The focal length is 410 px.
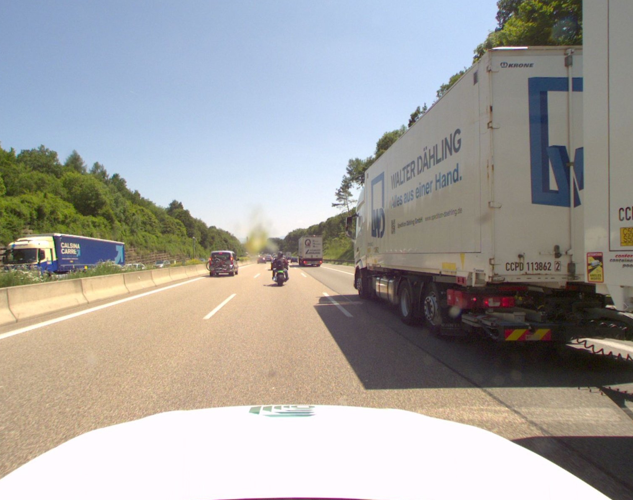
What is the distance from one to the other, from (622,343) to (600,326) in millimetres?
553

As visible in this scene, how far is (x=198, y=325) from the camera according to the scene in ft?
28.2

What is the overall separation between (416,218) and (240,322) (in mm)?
4308

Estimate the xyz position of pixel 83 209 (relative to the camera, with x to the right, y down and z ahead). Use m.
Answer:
(-42.79, -7.30, 70.44)

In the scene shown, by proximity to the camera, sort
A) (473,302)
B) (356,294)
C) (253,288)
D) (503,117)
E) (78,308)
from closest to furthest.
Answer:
(503,117) < (473,302) < (78,308) < (356,294) < (253,288)

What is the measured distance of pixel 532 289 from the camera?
533 centimetres

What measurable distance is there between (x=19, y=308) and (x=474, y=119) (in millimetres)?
10345

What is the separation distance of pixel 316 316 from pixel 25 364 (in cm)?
600

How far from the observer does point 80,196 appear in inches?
2703

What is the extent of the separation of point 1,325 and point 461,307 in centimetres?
929

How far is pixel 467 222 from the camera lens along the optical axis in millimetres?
5864

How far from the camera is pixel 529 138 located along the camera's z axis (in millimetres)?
4687

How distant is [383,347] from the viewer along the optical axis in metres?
6.54

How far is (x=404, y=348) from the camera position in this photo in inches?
258

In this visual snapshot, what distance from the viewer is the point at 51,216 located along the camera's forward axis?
1961 inches

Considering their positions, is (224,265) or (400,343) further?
(224,265)

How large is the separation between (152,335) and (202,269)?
25271 mm

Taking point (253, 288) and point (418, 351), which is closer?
point (418, 351)

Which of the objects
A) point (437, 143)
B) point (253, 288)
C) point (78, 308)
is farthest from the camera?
point (253, 288)

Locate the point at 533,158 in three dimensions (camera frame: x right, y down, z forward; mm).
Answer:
(2331, -987, 4681)

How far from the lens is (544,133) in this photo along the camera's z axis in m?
4.71

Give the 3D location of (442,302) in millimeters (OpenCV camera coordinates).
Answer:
(2022, 858, 6884)

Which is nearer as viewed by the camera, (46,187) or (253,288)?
(253,288)
